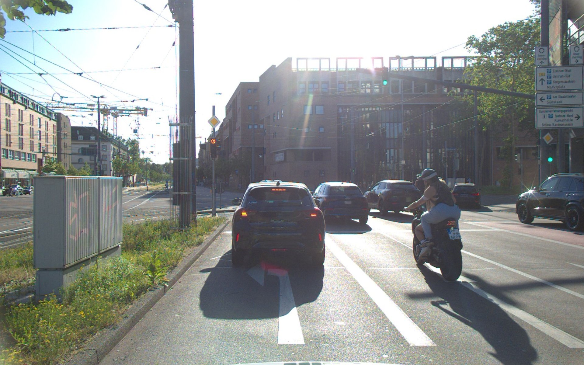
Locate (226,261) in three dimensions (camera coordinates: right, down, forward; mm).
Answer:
(-1290, 1435, 9011)

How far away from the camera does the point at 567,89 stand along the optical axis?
938 inches

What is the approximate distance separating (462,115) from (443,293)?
2288 inches

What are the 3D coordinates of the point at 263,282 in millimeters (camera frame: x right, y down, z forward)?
(-504, 1477, 7401)

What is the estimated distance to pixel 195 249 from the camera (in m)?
9.96

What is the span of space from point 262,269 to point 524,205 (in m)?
14.0

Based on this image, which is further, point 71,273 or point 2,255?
point 2,255

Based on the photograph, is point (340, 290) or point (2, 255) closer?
point (340, 290)

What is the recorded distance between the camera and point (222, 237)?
13.0 meters

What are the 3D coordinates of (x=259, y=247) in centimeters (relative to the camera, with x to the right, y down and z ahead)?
(-63, 111, 836)

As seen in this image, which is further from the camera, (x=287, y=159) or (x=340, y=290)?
(x=287, y=159)

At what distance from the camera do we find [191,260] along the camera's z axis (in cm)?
859

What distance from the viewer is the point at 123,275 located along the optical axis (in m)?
7.04

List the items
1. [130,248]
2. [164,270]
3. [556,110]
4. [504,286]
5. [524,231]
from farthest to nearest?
[556,110] → [524,231] → [130,248] → [504,286] → [164,270]

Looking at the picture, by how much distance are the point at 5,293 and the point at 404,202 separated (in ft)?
55.1

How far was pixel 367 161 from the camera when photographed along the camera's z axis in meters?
76.5

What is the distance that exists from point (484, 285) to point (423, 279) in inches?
35.3

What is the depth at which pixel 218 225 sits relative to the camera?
1533cm

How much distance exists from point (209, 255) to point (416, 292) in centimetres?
466

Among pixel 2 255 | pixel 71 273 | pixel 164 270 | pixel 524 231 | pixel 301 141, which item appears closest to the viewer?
pixel 71 273

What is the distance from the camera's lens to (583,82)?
28832 mm

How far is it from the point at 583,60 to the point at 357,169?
48.9 metres

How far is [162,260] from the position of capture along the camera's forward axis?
8.25 metres
